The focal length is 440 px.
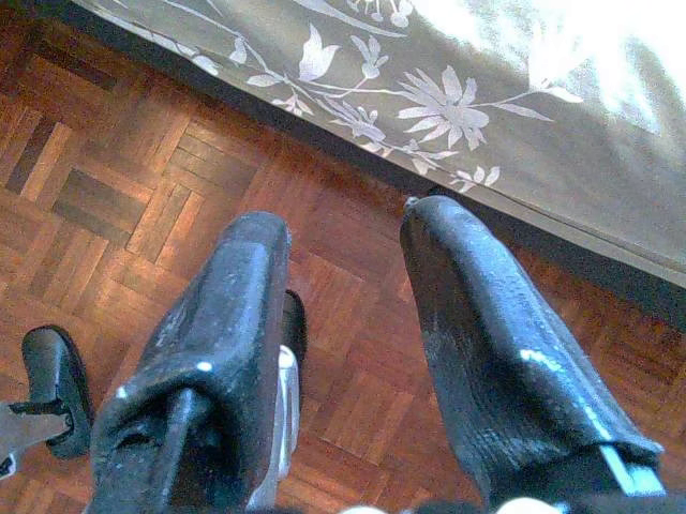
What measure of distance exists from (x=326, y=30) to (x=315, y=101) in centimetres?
9.9

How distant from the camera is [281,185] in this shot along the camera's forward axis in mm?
671

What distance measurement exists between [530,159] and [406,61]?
0.423 ft

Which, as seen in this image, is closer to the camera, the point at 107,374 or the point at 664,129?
the point at 664,129

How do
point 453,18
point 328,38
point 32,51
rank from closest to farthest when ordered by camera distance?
point 453,18 → point 328,38 → point 32,51

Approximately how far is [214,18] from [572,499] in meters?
0.417

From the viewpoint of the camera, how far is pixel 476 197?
44.7cm

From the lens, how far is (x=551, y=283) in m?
0.671

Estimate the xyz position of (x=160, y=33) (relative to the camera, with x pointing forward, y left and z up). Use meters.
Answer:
(0.440, 0.186, 0.225)

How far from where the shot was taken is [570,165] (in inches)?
13.13

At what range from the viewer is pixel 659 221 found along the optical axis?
34.9 centimetres

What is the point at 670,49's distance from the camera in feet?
0.877

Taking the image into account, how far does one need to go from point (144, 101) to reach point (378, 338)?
0.521 meters

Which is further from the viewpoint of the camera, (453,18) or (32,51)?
(32,51)

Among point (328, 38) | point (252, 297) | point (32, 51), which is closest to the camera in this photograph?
point (252, 297)

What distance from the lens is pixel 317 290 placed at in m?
0.674

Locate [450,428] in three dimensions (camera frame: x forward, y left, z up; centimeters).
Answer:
(7.7, -1.9, -3.1)

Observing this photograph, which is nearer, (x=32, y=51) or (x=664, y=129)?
(x=664, y=129)

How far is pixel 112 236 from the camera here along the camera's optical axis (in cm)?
67.2

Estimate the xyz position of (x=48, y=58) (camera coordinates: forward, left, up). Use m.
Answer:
(0.669, 0.454, 0.303)

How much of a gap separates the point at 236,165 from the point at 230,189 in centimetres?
3.8

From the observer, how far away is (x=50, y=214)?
2.195ft

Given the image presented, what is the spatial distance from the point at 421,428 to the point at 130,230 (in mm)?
551
